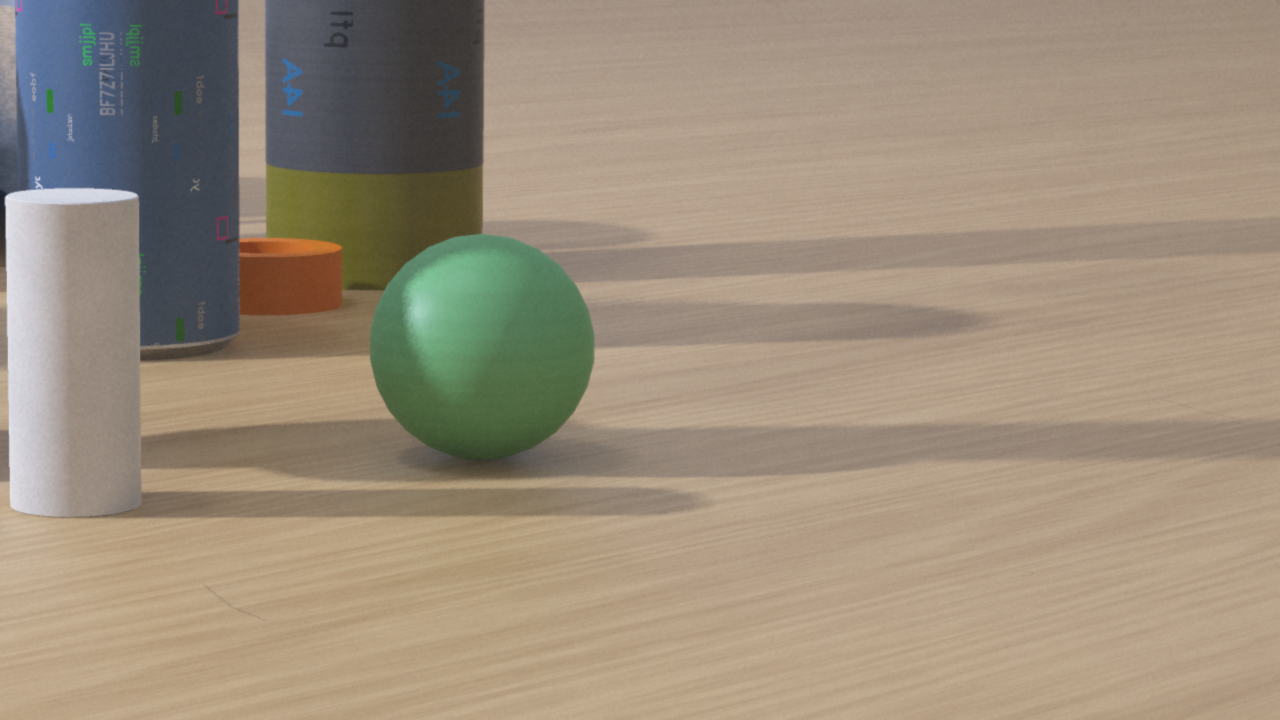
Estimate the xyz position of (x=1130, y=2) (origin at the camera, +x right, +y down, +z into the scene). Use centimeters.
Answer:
(44.7, -32.6, 308.6)

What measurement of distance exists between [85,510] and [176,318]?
227 mm

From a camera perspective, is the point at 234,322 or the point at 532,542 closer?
the point at 532,542

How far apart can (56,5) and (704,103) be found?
0.969 meters

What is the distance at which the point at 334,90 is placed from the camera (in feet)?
3.760

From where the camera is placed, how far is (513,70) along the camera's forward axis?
215.8 centimetres

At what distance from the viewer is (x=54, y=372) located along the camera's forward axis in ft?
2.535

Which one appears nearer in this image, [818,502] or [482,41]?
[818,502]

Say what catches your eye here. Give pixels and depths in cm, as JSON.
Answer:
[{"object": "cylinder", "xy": [73, 352], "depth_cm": 77.2}]

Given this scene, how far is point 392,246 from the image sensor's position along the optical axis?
1154 millimetres

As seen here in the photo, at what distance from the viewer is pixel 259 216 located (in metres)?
1.362

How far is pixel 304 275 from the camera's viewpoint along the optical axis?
109.7 cm

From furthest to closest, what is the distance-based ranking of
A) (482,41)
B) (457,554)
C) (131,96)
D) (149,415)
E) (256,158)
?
(256,158), (482,41), (131,96), (149,415), (457,554)

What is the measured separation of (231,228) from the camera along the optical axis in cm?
101.5

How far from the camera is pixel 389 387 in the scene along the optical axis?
84.0 cm

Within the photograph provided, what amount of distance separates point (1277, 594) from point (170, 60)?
1.332 feet

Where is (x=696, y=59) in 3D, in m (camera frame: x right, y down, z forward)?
(0.038, -0.202, 2.280)

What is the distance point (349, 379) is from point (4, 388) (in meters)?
0.098
